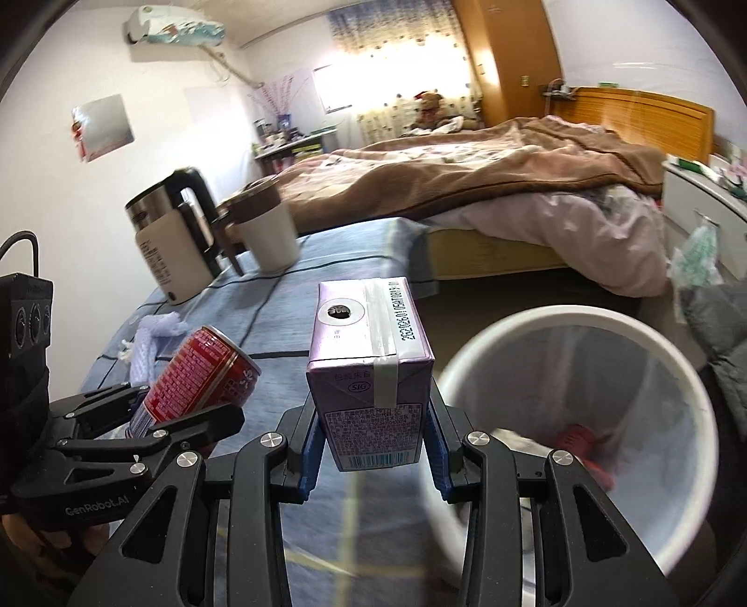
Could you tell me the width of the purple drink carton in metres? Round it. I'd put it at 0.04 m.
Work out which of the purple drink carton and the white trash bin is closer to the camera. Should be the purple drink carton.
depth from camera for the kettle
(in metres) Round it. Its depth is about 0.41 m.
